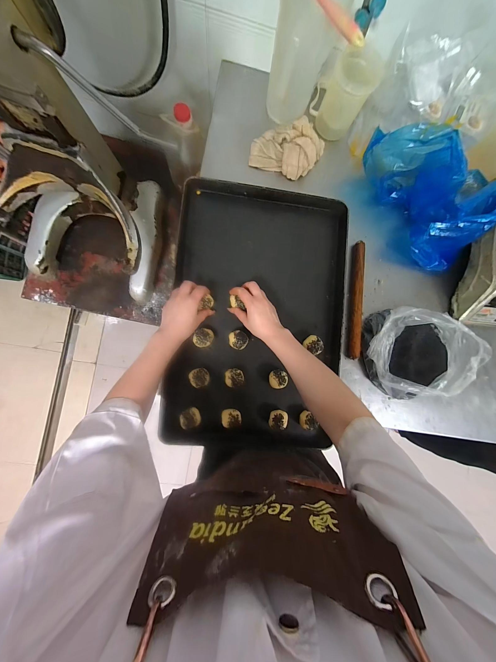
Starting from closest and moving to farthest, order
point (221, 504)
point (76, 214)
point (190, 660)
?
point (190, 660)
point (221, 504)
point (76, 214)

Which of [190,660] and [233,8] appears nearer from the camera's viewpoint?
[190,660]

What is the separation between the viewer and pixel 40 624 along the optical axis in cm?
16.5

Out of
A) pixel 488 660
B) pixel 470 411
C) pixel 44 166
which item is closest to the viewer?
pixel 488 660

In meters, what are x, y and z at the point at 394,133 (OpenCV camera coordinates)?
(0.313, -0.424, 0.485)

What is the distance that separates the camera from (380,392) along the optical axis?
58.3cm

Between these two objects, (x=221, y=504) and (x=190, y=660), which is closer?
(x=190, y=660)

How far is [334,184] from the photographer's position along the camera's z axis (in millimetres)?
657

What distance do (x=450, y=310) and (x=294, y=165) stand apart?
1.828 ft

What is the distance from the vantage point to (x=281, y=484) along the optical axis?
0.922 feet

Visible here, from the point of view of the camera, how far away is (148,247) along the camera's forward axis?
767 millimetres

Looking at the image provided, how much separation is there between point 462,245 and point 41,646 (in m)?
0.893

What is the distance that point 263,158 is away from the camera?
1.834ft

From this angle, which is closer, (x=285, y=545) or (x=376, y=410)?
(x=285, y=545)

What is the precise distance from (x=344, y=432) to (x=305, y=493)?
0.386 feet

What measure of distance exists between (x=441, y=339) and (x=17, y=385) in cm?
183.6

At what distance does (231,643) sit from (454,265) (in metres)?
0.792

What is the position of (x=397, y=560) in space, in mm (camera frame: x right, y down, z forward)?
(123, 189, 192)

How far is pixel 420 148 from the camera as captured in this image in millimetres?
476

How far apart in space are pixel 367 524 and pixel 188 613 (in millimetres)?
173

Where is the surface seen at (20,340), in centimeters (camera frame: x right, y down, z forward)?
(-132.0, 5.4, 131.6)

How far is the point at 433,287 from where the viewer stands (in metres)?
0.603

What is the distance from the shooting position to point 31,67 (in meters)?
0.385
